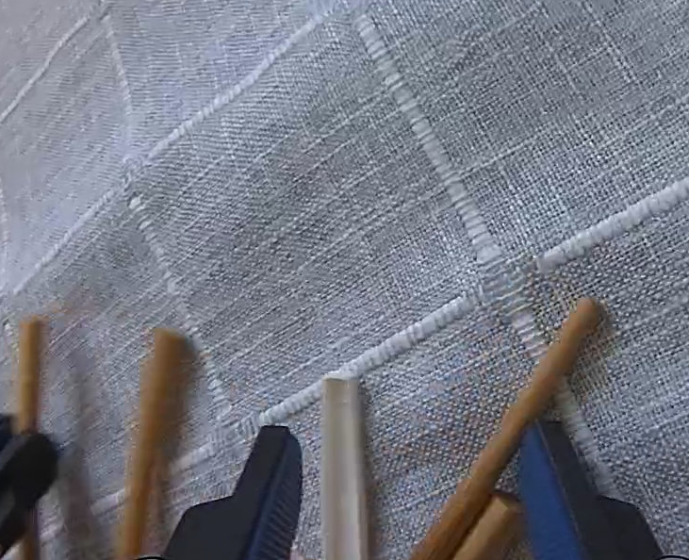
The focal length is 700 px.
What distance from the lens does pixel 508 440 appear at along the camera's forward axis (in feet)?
0.400

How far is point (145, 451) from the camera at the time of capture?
167mm

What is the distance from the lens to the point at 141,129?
176mm

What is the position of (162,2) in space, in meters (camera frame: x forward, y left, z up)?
(0.178, 0.051, 0.075)

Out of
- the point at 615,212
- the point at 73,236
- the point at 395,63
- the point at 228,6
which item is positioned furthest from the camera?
the point at 73,236

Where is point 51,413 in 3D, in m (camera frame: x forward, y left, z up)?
(0.191, 0.086, -0.039)

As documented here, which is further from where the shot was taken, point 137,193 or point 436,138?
point 137,193

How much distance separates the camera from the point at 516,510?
0.402 feet

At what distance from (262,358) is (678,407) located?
3.39 inches

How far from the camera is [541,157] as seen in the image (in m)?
0.122

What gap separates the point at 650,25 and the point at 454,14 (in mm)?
39

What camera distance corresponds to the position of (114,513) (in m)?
0.179

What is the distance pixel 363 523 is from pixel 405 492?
1.2cm

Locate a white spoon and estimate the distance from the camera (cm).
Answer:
(343, 487), 13.9 cm

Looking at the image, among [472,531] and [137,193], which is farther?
[137,193]

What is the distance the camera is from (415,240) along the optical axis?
0.441 feet

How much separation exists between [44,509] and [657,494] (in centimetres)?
17.3

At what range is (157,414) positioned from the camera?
16.6cm
